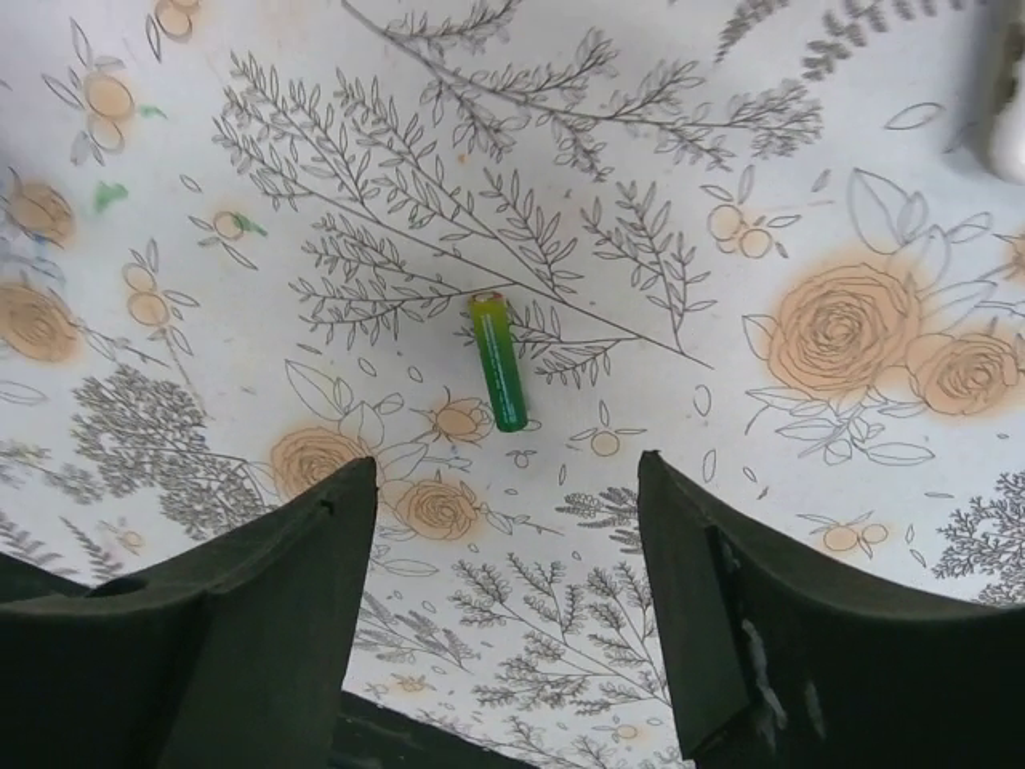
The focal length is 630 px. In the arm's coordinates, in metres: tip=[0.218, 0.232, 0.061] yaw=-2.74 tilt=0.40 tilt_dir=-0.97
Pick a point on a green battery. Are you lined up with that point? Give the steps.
Green battery: at (489, 316)
Going straight down, the gripper lands at: (521, 387)
Offset right in the picture: about -0.010 m
Offset up in the picture: about 0.023 m
Picture right, in the arm's axes = (cos(yaw), sin(yaw)) = (cos(-2.74), sin(-2.74)) = (-0.920, -0.391)
Picture up, in the arm's axes = (-sin(yaw), cos(yaw)) = (0.391, -0.920)
Move = offset right * picture right + offset up * picture up = -0.010 * (-0.920, -0.391) + 0.023 * (0.391, -0.920) = (0.018, -0.017) m
Goal = tip + move = (0.218, 0.232) + (0.018, -0.017) = (0.236, 0.215) m
Length of the move = sqrt(0.018^2 + (-0.017)^2) = 0.025 m
Lined up (within 0.02 m)? 0.025 >= 0.02, so no
